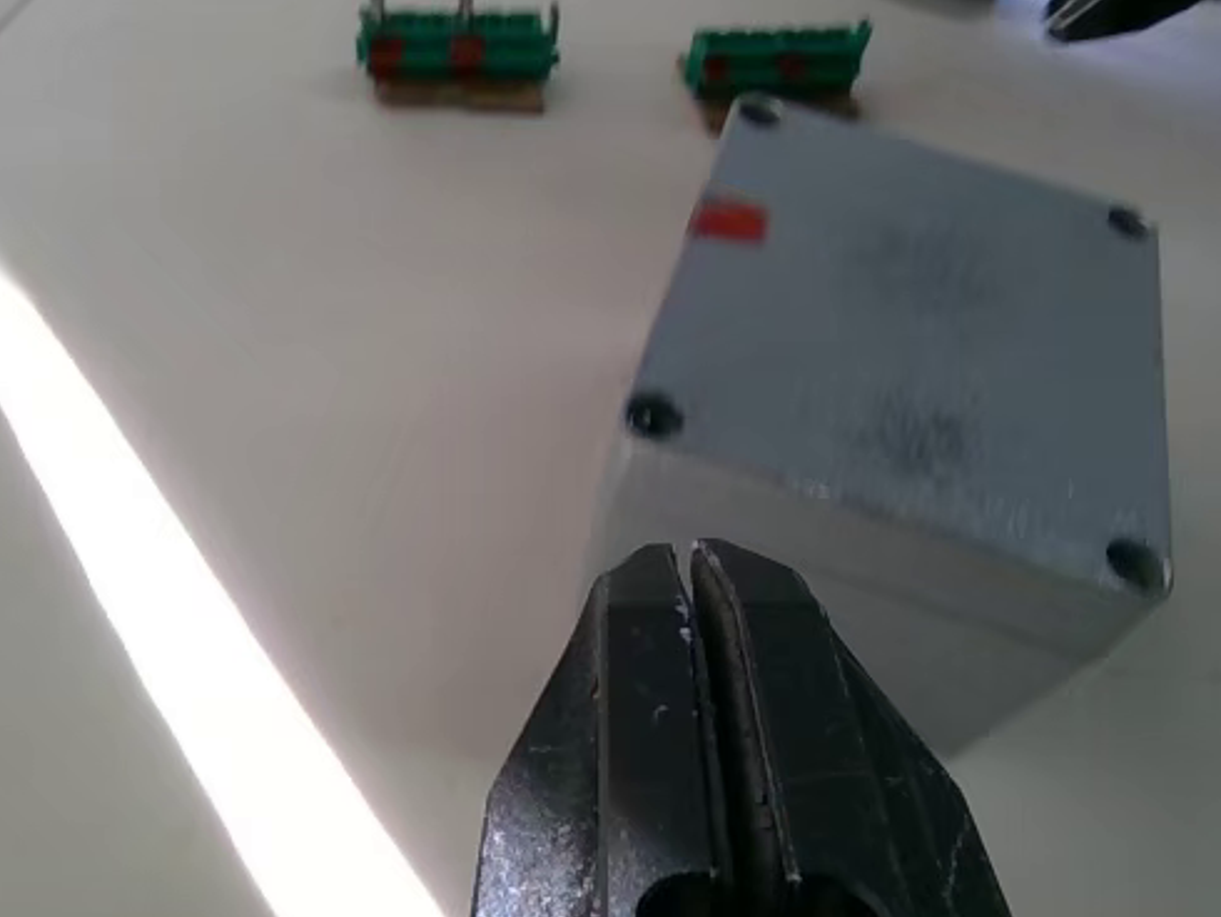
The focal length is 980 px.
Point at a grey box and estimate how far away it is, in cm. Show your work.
Pixel: (898, 392)
Opposite edges: (644, 358), (1168, 521)
Size in pixels = √((1168 - 644)² + (521 - 358)²) = 549 px
Real size ≈ 6.7 cm
Distance from the camera = focal length · real size / size in pixels = 980 · 6.7 / 549 = 12.0 cm
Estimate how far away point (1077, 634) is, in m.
0.122
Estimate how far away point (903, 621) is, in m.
0.129
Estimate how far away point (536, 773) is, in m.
0.066
